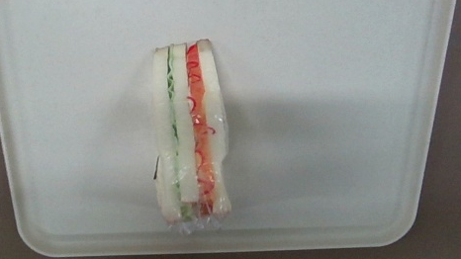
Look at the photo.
Which would take more wrapping paper to cover completely, the cream tray located at column 317, row 59 or the sandwich?
Answer:
the cream tray
Which would you need a bigger bag to carry, the cream tray located at column 317, row 59 or the sandwich?
Answer:
the cream tray
Suppose the picture is shown in a mirror. Does the cream tray located at column 317, row 59 then appear on the left?
Answer:
yes
